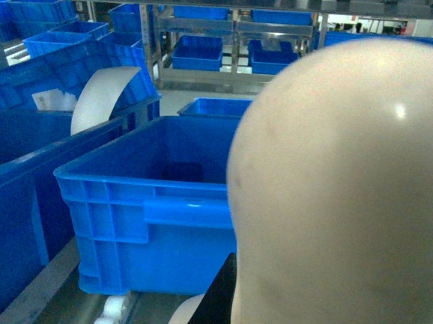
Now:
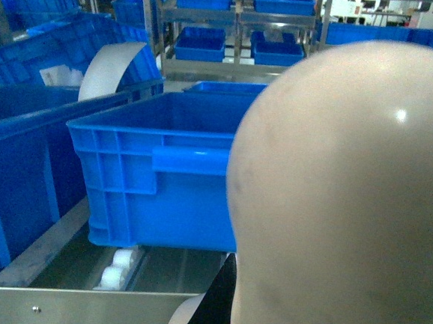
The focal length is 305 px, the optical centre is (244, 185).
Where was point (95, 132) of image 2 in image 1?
[83, 182]
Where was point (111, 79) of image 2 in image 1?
[105, 106]
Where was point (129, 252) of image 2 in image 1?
[121, 299]
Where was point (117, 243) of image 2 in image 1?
[108, 290]
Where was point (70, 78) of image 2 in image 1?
[63, 103]
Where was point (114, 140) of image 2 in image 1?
[103, 190]
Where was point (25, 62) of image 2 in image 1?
[17, 86]
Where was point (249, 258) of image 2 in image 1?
on the gripper
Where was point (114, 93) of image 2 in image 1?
[107, 121]
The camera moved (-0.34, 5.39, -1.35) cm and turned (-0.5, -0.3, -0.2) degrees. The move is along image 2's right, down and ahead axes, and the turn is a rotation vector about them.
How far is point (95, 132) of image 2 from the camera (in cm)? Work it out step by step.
In image 1: (83, 182)
Lens distortion: small
Without the rotation = (83, 182) rotated by (0.5, 0.3, 0.2) degrees = (85, 179)
Parallax in y = 179 − 132 = 47 px
Pixels from centre = 179 − 185 = -6 px
Depth = (focal length × move down − pixels from centre × move ahead) / parallax = (305 × 5.39 − (-6) × (-1.35)) / 47 = (1643.95 − 8.1) / 47 = 1635.85 / 47 = 34.8 cm
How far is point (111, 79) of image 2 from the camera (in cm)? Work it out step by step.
In image 1: (105, 106)
Lens distortion: small
Without the rotation = (105, 106) rotated by (0.5, 0.3, 0.2) degrees = (107, 103)
Parallax in y = 103 − 79 = 24 px
Pixels from centre = 103 − 185 = -82 px
Depth = (focal length × move down − pixels from centre × move ahead) / parallax = (305 × 5.39 − (-82) × (-1.35)) / 24 = (1643.95 − 110.7) / 24 = 1533.25 / 24 = 63.9 cm
